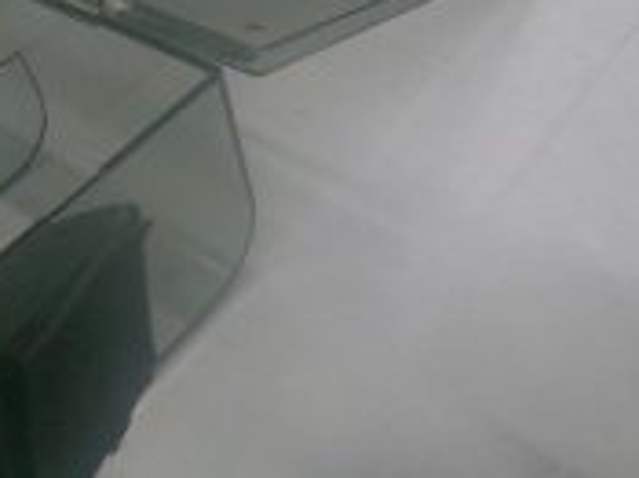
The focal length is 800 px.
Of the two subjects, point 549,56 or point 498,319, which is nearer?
point 498,319

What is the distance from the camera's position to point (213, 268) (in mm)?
150

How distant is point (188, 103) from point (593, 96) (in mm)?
97

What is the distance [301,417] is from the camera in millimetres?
133

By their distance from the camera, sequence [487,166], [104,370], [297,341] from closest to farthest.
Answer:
[104,370] → [297,341] → [487,166]

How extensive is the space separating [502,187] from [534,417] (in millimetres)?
51

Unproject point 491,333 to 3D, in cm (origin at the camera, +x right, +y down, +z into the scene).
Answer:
(3.1, 1.7, 13.9)

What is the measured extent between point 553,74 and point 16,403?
0.479ft

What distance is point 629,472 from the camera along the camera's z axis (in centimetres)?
12.0

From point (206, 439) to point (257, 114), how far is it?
0.078 metres

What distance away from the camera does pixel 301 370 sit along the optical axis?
139 millimetres

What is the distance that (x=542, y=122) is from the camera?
6.68 inches

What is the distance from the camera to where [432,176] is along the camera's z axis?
0.164 meters

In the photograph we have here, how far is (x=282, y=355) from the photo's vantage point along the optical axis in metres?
0.142

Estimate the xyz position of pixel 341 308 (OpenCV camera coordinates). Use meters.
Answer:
(0.004, 0.013, 0.146)

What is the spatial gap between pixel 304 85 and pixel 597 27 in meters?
0.072

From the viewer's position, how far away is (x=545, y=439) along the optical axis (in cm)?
12.5

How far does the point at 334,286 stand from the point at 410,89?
56 mm

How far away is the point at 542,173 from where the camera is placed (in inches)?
6.31

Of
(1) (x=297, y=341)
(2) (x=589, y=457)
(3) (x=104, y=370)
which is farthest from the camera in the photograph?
(1) (x=297, y=341)

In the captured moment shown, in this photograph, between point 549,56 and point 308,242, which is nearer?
point 308,242

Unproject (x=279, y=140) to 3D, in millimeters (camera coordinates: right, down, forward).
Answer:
(-8, -22, 176)

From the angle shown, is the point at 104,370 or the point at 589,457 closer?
the point at 104,370
